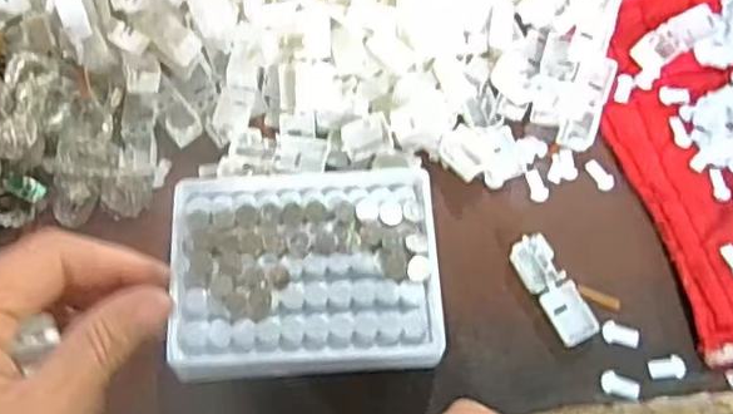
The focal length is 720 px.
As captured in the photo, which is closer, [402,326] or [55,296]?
[55,296]

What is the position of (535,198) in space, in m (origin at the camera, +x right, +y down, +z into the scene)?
(0.092, -0.005, 0.398)

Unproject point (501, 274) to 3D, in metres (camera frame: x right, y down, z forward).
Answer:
(0.071, 0.035, 0.383)

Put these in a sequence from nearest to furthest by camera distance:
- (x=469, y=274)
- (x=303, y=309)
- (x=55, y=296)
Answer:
(x=55, y=296)
(x=303, y=309)
(x=469, y=274)

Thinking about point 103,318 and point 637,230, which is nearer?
point 103,318

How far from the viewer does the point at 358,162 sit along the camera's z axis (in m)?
0.394

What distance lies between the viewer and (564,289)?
1.215 ft

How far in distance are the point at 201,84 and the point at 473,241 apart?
0.179 metres

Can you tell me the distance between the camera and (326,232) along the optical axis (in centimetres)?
35.8

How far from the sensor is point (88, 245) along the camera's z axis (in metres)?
0.241

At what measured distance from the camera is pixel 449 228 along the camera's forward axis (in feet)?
1.284

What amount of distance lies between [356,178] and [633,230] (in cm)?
15.1

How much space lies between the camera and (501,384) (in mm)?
361

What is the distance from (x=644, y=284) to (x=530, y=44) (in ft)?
0.481

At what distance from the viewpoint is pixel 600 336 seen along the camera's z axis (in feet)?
1.206

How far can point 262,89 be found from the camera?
407mm

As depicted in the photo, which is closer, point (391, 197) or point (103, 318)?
point (103, 318)

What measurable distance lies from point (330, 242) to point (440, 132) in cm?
9.0

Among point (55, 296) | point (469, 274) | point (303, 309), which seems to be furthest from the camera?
point (469, 274)

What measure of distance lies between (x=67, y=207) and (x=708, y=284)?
13.23 inches

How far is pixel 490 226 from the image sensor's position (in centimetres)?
39.4

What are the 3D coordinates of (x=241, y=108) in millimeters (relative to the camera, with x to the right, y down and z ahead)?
(-69, -54, 395)

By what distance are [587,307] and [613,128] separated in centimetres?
10.4
